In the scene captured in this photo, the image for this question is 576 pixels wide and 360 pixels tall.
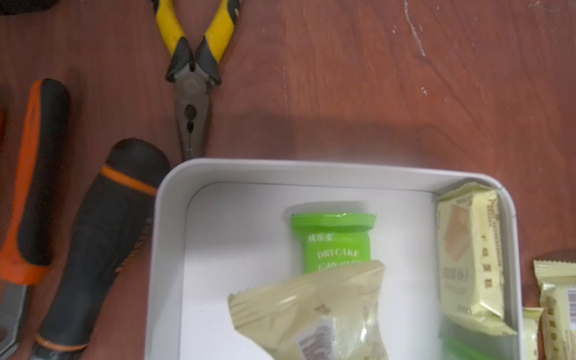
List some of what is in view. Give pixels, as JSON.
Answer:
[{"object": "pale yellow packet", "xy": [331, 327]}, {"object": "storage box", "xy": [163, 313]}]

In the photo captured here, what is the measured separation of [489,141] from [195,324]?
0.244 meters

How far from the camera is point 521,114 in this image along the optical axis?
228 millimetres

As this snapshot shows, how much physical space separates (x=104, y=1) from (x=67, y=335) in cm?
19.9

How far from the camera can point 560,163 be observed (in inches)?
8.70

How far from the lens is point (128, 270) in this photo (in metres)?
0.194

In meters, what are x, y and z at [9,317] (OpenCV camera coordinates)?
(-0.157, 0.073, 0.177)

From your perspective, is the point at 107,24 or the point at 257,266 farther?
the point at 107,24

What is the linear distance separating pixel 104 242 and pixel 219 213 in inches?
2.53

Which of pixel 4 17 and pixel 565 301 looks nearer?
pixel 565 301

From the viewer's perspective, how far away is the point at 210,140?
212mm

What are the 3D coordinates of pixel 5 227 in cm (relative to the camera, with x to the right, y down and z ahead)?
(-17.0, 2.8, 19.6)

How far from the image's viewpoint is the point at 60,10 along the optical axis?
0.224 meters

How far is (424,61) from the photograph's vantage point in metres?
0.233

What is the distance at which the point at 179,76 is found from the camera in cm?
20.7

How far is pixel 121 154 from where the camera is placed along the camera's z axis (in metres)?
0.176

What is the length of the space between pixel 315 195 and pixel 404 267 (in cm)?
7.8

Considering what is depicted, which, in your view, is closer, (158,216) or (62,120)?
(158,216)
